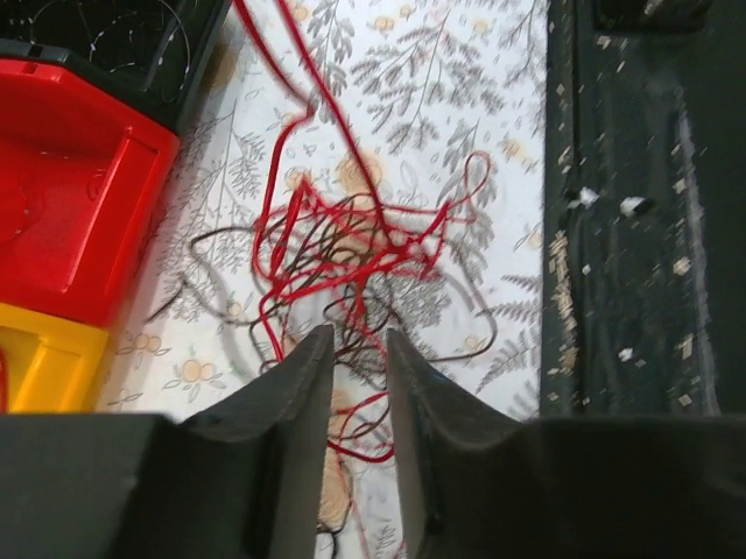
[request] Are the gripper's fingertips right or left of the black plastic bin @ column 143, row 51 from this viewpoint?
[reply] right
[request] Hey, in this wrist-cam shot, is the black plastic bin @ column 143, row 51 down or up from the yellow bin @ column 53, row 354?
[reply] up
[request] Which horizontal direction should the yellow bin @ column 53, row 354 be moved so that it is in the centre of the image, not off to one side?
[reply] right
